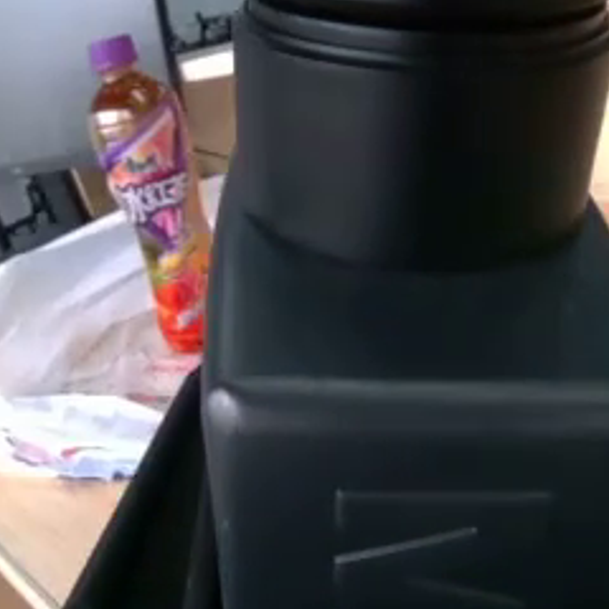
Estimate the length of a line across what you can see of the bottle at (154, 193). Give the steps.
Real size ~ 5.7 cm
Endpoints: (119, 204), (200, 181)
Size in pixels = sqrt((200 - 119)**2 + (204 - 181)**2) = 84 px
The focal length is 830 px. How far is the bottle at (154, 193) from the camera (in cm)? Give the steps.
Depth = focal length * real size / size in pixels = 830 * 5.7 / 84 = 56.3 cm
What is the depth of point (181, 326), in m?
0.60
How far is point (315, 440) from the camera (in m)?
0.06
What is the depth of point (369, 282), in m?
0.07
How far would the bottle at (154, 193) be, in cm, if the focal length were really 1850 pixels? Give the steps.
Depth = focal length * real size / size in pixels = 1850 * 5.7 / 84 = 125.5 cm
